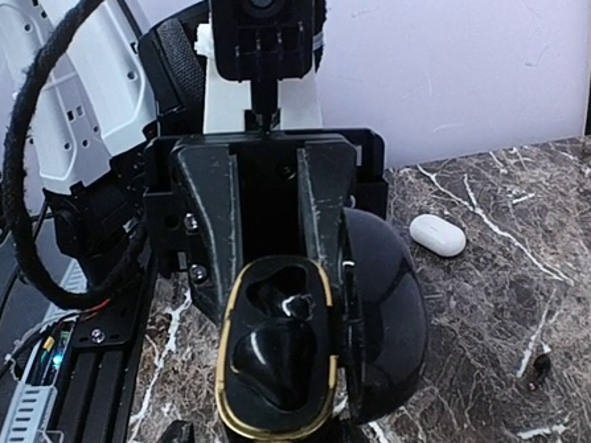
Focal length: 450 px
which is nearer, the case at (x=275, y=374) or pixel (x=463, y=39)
It's the case at (x=275, y=374).

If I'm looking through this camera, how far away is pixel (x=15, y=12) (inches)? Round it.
11 in.

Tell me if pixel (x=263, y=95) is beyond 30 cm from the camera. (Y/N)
N

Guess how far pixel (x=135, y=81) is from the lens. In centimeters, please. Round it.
Approximately 27 cm.

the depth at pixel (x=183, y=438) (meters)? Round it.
Somewhere near 0.09 m.

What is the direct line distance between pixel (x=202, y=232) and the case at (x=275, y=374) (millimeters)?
Roughly 67 mm.

